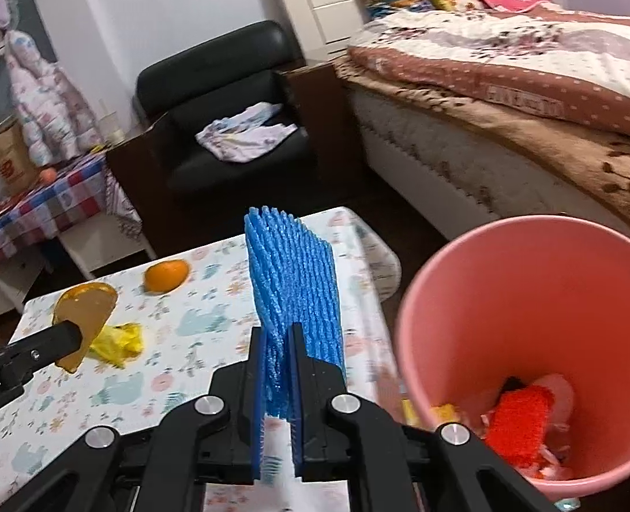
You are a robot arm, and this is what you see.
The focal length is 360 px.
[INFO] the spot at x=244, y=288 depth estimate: 35.7 cm
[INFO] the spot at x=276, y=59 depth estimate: 151.6 cm
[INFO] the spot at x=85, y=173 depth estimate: 112.8 cm
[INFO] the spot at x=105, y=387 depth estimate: 28.8 cm
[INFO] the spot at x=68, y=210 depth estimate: 117.8 cm
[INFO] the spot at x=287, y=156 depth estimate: 120.2 cm
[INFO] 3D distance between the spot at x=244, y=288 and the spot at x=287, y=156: 92.7 cm
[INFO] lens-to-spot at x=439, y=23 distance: 109.5 cm
